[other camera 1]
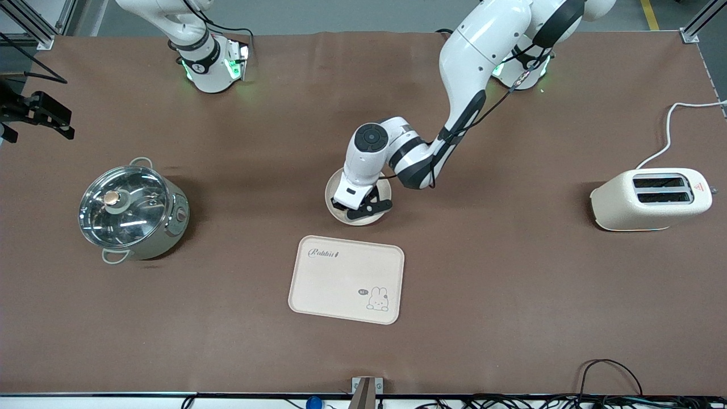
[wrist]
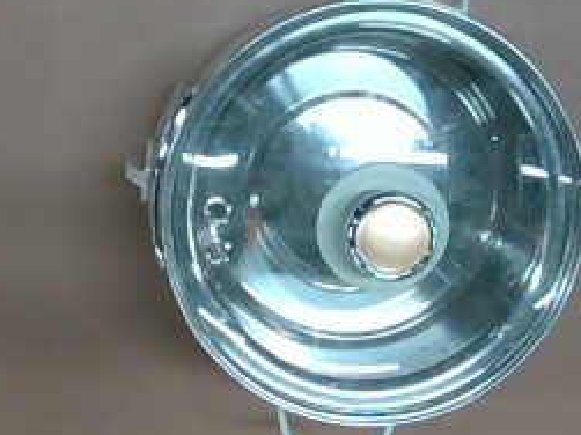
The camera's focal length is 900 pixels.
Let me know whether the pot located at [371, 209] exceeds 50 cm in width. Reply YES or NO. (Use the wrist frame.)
NO
